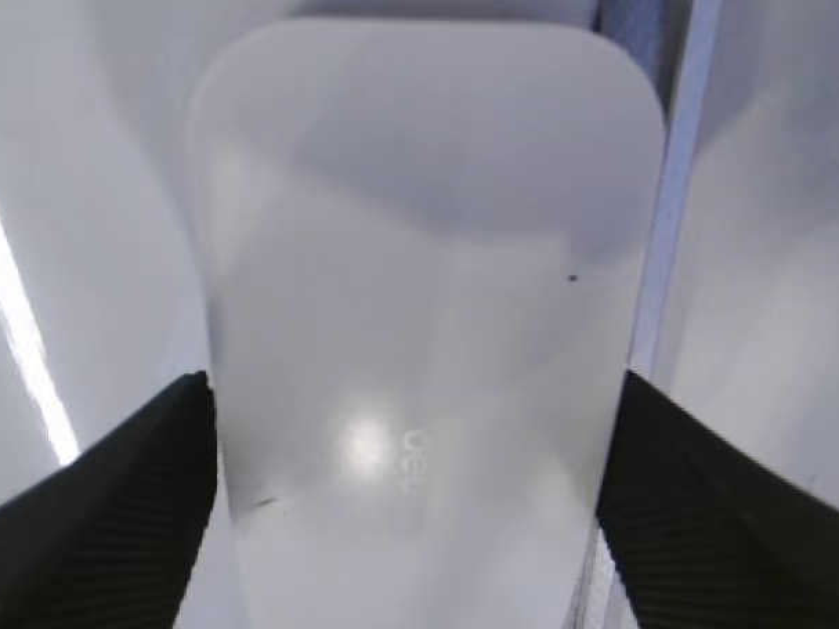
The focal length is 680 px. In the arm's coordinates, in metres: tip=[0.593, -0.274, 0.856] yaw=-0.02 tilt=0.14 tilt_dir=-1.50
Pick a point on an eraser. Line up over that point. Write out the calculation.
Eraser: at (419, 242)
Going straight down, the gripper lands at: (401, 414)
Gap right in the picture ≈ 0.002 m
Gap up in the picture ≈ 0.037 m
Picture right, in the arm's axes = (cos(yaw), sin(yaw)) = (cos(-0.02), sin(-0.02)) = (1.000, -0.020)
Picture up, in the arm's axes = (-sin(yaw), cos(yaw)) = (0.020, 1.000)
Move = gap right · picture right + gap up · picture up = 0.002 · (1.000, -0.020) + 0.037 · (0.020, 1.000) = (0.003, 0.037) m
New position = tip + move = (0.593, -0.274) + (0.003, 0.037) = (0.596, -0.237) m
Distance to move = √(0.003² + 0.037²) = 0.037 m
Already lined up (within 0.02 m)? 0.037 ≥ 0.02, so no
